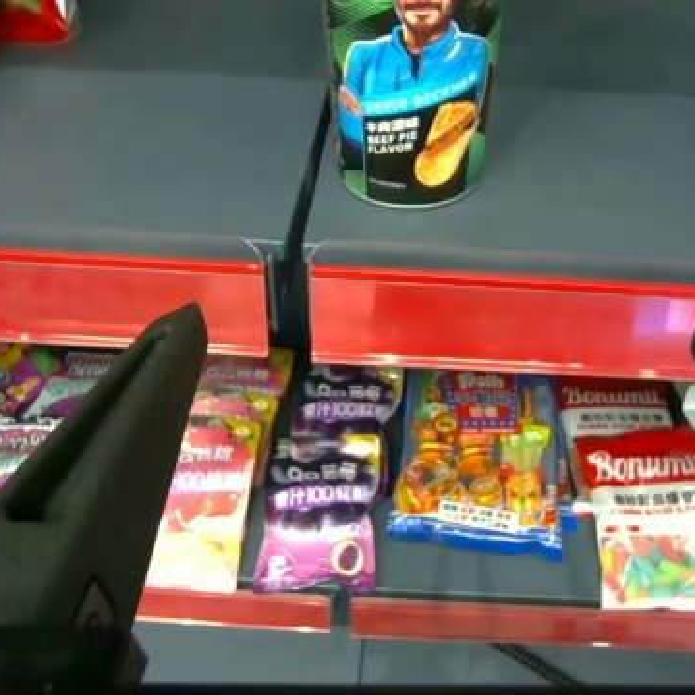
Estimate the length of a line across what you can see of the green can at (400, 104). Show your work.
Physical span: about 5.8 cm
Endpoints: (336, 104), (487, 104)
Apparent span = 487 - 336 = 151 px
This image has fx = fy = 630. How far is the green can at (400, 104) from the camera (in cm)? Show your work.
Distance from the camera = focal length * physical span / apparent span = 630 * 5.8 / 151 = 24.2 cm
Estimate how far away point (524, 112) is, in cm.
31.5
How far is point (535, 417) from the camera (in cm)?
64.5
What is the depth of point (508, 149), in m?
0.293
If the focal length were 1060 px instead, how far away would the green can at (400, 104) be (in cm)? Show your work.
Distance from the camera = focal length * physical span / apparent span = 1060 * 5.8 / 151 = 40.7 cm
